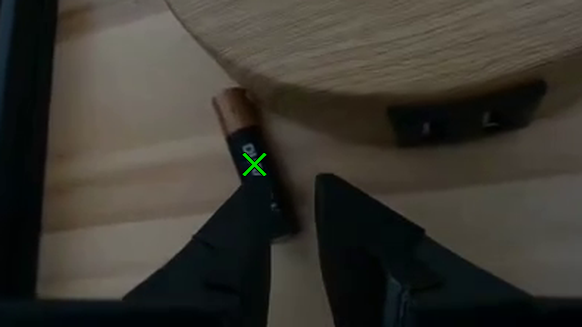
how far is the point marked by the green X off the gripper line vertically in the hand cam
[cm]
Up by 0.1 cm.
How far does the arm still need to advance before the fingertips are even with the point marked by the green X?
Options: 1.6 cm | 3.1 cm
1.6 cm
